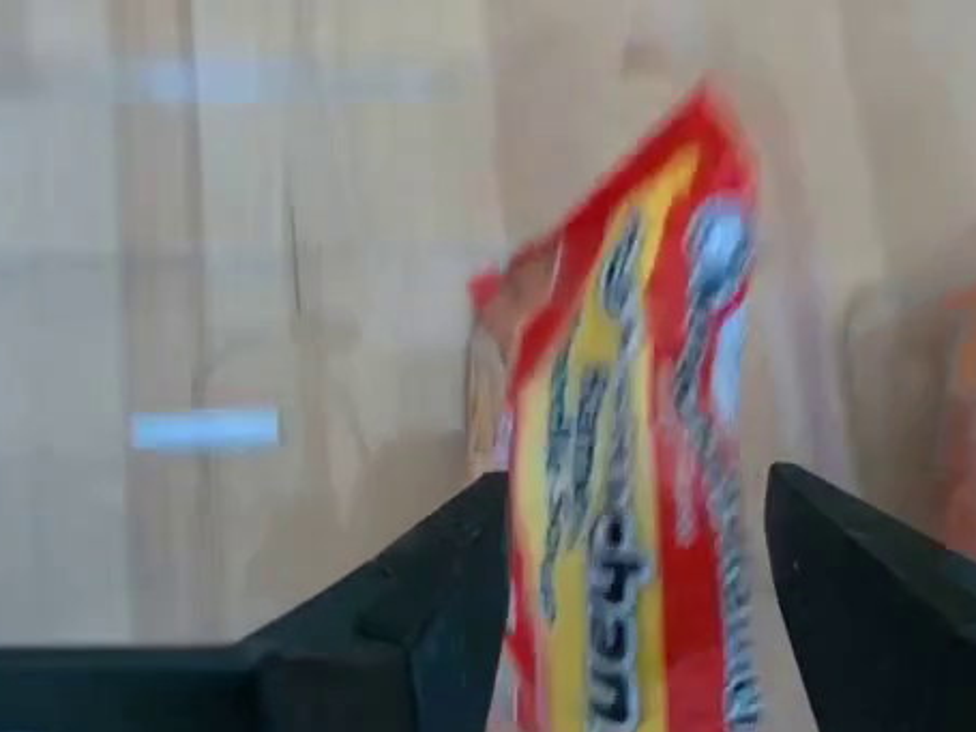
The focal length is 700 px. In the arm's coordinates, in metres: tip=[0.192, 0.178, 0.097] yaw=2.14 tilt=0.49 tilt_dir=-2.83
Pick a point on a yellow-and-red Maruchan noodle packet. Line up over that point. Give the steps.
Yellow-and-red Maruchan noodle packet: at (627, 653)
Where the gripper would land: (621, 503)
Gap right in the picture ≈ 0.002 m
Gap up in the picture ≈ -0.025 m
Picture right, in the arm's axes = (cos(yaw), sin(yaw)) = (cos(2.14), sin(2.14)) = (-0.539, 0.842)
Picture up, in the arm's axes = (-sin(yaw), cos(yaw)) = (-0.842, -0.539)
Move = gap right × picture right + gap up × picture up = 0.002 × (-0.539, 0.842) + (-0.025) × (-0.842, -0.539) = (0.020, 0.015) m
New position = tip + move = (0.192, 0.178) + (0.020, 0.015) = (0.212, 0.193) m
Length of the move = √(0.020² + 0.015²) = 0.025 m
Lined up already (within 0.02 m)? 0.025 ≥ 0.02, so no
